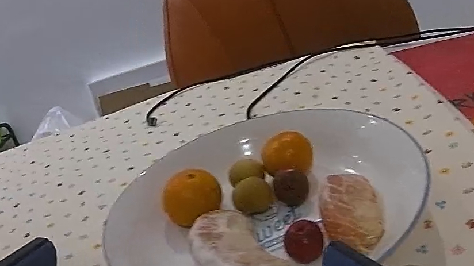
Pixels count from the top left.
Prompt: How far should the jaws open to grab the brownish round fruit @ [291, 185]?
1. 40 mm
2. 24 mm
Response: 2. 24 mm

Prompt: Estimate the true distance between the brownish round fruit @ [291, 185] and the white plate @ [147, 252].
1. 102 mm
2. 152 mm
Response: 1. 102 mm

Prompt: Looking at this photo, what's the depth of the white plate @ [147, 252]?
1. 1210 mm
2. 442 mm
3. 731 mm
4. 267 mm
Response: 4. 267 mm

